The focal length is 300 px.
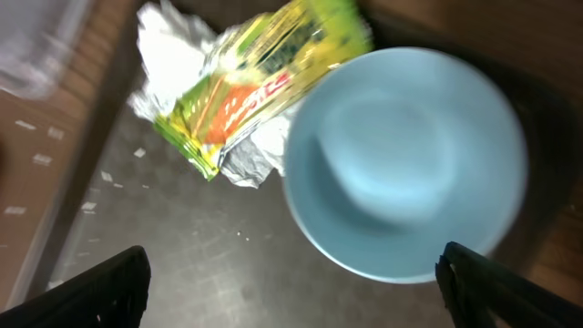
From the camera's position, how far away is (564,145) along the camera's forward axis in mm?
192

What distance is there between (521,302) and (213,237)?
0.591ft

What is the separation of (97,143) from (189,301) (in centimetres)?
13.2

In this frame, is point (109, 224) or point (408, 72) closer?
point (408, 72)

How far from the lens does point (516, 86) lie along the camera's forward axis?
0.635ft

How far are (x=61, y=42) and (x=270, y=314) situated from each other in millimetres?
250

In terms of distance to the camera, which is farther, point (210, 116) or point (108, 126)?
point (108, 126)

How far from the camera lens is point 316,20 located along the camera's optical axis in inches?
6.20

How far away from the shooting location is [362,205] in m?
0.199

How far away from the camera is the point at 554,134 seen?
7.57 inches

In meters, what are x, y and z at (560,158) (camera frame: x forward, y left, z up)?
(0.192, -0.178, 0.002)

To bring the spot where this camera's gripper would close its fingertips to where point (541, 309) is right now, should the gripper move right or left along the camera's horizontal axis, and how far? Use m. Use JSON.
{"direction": "right", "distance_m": 0.050}

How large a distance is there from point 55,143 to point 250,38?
0.173 metres

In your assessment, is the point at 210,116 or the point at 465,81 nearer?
the point at 465,81

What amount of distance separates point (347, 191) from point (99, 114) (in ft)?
0.611

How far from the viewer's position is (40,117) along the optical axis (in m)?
0.220

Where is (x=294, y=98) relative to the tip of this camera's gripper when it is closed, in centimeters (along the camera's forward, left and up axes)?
(8.3, -0.4, 7.3)

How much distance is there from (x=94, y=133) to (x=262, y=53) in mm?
143

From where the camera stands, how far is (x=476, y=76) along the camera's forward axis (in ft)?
0.479

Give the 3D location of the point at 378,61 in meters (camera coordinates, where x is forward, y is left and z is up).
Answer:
(0.156, -0.047, 0.054)

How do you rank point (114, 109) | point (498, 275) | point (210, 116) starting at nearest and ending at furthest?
point (498, 275) → point (210, 116) → point (114, 109)

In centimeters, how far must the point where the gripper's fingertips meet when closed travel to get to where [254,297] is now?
12.9

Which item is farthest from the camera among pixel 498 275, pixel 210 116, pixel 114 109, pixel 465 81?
pixel 114 109

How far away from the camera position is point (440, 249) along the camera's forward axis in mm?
163

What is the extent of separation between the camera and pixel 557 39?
192 millimetres

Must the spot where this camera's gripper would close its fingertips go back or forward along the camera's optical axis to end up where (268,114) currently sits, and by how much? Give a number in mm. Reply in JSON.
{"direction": "forward", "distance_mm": 88}

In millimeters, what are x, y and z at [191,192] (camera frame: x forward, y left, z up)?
(209, 69, -21)
